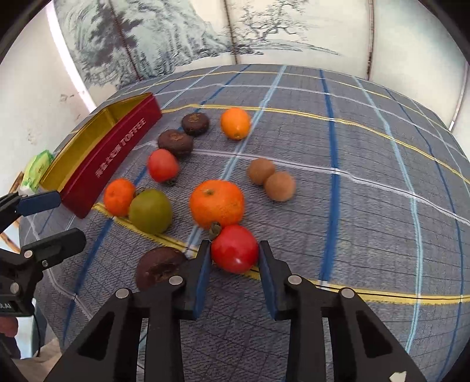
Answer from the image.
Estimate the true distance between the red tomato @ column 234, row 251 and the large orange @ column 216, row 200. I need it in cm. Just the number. 3.7
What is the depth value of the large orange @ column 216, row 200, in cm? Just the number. 12.1
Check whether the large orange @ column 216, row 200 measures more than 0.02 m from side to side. yep
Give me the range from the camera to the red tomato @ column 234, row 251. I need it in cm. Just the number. 10.3
